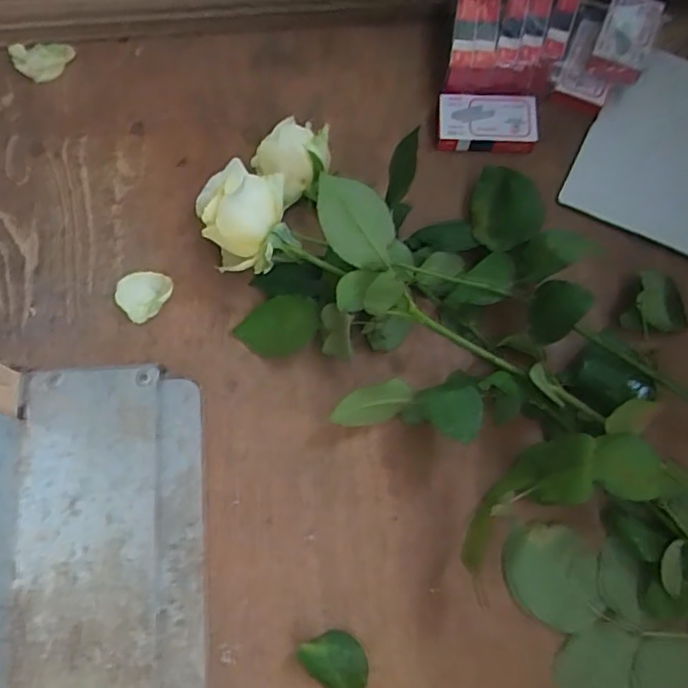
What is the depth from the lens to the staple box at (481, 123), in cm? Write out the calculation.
Edge pixels: (437, 122), (538, 124)
Real span parallel to the image plane ≈ 7.5 cm
Apparent span = √((538 - 437)² + (124 - 122)²) = 101 px
Focal length ≈ 600 px
Depth = focal length × real span / apparent span = 600 × 7.5 / 101 = 44.6 cm
